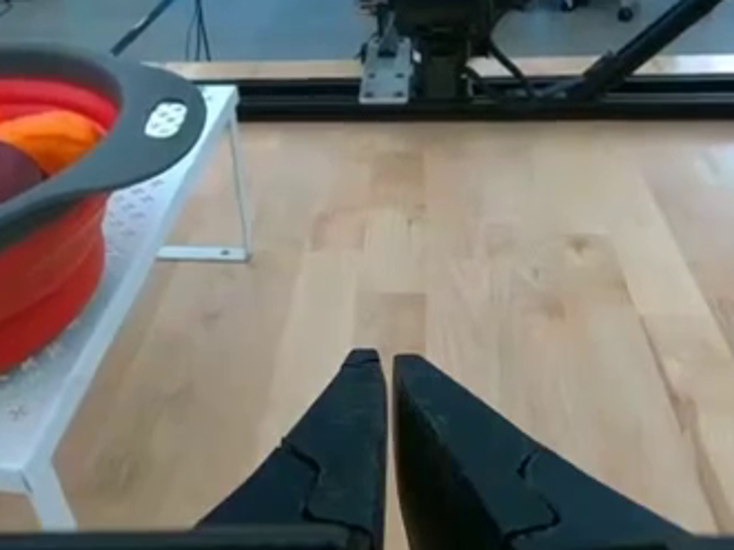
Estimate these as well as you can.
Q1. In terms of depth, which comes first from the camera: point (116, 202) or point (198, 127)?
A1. Point (198, 127) is nearer.

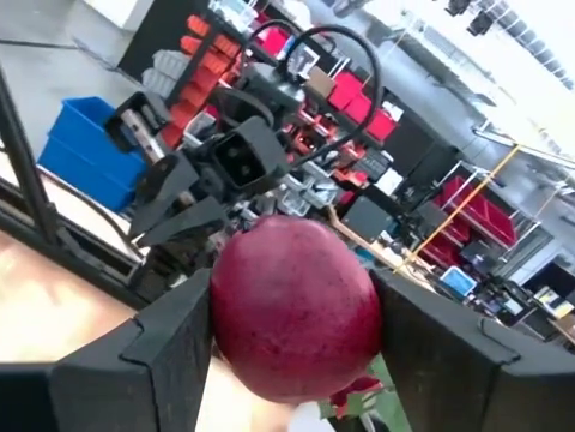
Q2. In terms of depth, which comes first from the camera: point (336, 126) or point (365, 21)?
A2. Point (336, 126) is nearer.

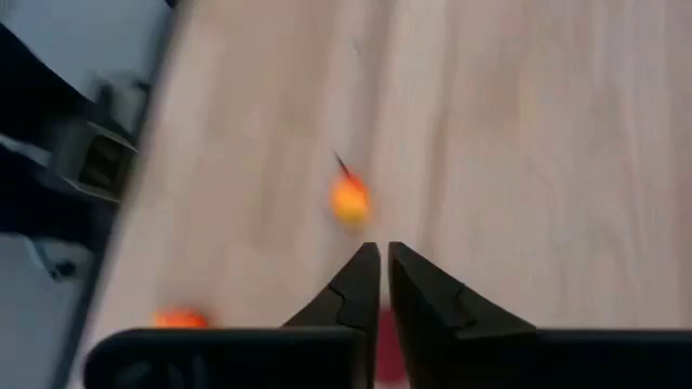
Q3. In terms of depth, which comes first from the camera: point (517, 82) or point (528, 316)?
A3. Point (528, 316) is nearer.

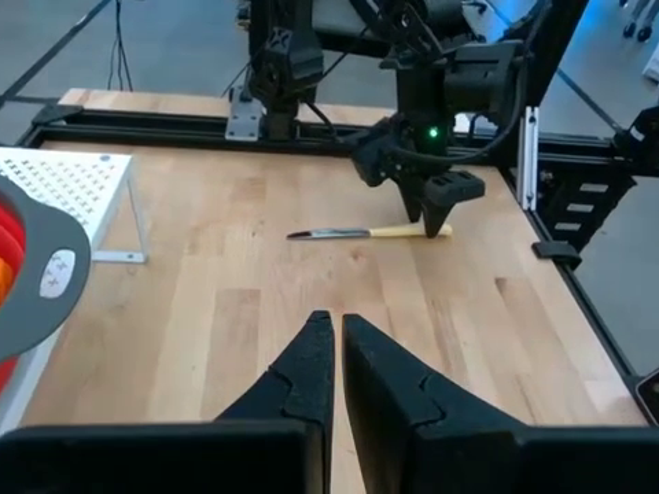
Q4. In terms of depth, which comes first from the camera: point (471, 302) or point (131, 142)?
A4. Point (471, 302) is nearer.

